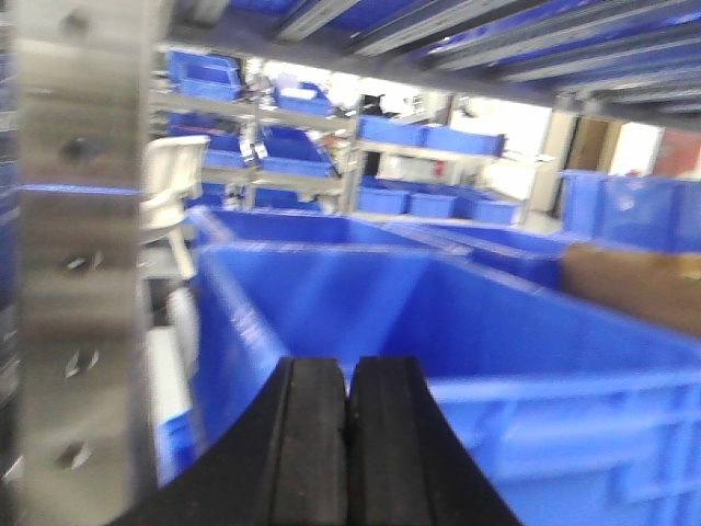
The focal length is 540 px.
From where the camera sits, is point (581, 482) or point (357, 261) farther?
point (357, 261)

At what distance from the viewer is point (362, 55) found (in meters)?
0.95

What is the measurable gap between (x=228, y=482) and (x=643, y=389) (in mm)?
333

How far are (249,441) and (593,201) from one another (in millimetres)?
1519

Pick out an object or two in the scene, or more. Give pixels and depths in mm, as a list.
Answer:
- big blue bin [526, 361]: 540 mm

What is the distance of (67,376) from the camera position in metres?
0.26

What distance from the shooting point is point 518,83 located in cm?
106.8

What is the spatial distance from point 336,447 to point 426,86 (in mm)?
1025

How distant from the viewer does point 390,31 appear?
2.750 feet

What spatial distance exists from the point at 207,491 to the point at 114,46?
0.657 ft

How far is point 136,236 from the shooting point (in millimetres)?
241

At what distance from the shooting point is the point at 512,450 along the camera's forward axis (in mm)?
299

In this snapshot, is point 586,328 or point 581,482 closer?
point 581,482

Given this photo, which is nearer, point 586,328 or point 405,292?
point 586,328

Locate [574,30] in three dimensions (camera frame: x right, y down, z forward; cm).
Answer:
(31.8, -28.2, 73.0)

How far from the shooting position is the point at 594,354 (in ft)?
1.54

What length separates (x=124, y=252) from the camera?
0.24 meters

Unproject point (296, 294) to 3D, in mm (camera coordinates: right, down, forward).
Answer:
(-52, 69, 682)
